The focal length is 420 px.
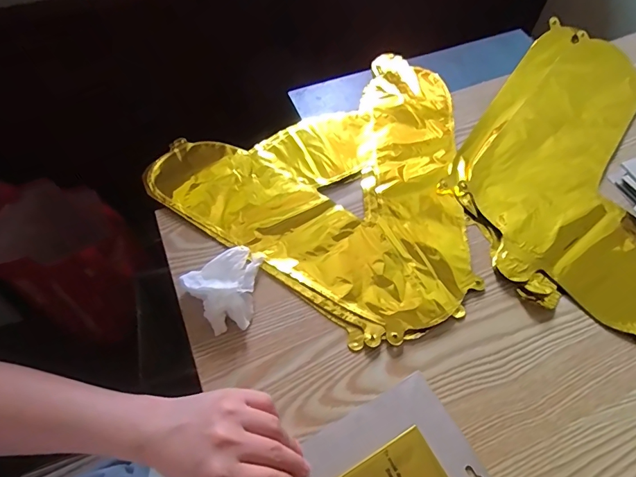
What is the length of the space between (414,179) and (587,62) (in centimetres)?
34.5

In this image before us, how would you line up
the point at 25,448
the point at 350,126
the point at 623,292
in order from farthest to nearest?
the point at 350,126
the point at 623,292
the point at 25,448

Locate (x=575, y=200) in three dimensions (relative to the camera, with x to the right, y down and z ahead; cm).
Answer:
(30.0, -4.5, 49.3)

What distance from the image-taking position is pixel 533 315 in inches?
16.79

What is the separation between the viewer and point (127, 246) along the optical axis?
87.4 centimetres

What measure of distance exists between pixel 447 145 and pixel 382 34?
0.717 m

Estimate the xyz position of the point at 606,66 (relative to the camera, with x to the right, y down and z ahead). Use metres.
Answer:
(0.415, -0.247, 0.610)

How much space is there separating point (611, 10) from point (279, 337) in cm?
103.4

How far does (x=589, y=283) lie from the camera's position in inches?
17.29

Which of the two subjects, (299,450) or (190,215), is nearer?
(299,450)

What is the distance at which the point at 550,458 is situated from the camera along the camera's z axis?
1.185 feet

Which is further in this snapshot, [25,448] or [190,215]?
[190,215]

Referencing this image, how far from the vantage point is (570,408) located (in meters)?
0.382

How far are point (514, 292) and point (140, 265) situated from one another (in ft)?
2.434

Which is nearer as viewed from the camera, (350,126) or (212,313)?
(212,313)

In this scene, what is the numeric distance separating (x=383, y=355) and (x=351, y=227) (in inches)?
5.60

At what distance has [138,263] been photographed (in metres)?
0.897

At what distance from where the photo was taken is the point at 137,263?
2.942 ft

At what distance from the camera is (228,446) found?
0.999 feet

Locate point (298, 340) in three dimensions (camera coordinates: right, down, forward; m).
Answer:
(-0.019, 0.099, 0.408)

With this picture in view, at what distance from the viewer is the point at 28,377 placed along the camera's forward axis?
348 millimetres

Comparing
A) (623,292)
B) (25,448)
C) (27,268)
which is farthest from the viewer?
(27,268)

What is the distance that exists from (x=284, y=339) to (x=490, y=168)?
32.1cm
